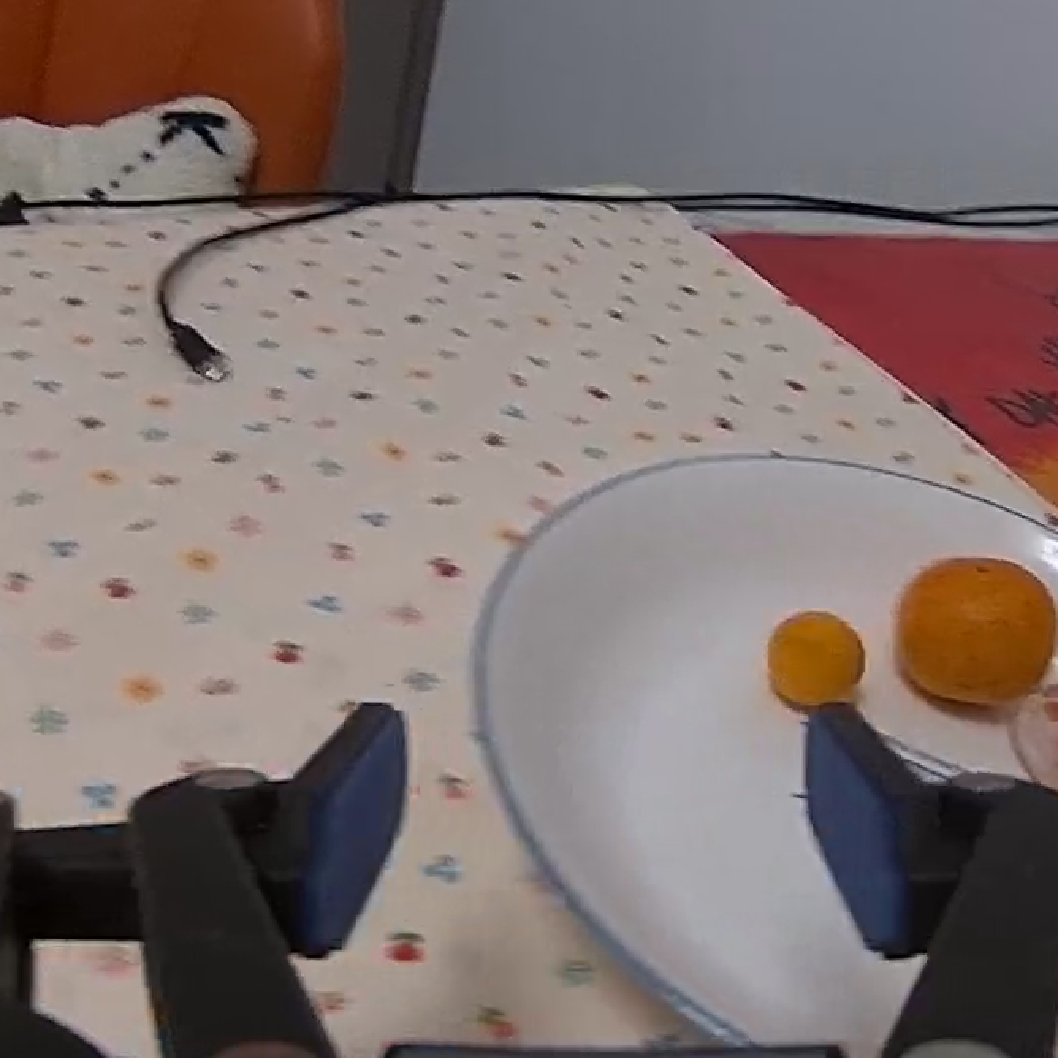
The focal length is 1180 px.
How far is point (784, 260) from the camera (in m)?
0.604
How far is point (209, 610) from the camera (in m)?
0.280
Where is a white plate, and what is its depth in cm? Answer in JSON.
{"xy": [635, 732], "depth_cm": 26.5}
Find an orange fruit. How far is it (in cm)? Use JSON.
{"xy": [979, 624], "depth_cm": 28.4}
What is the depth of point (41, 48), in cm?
77.8
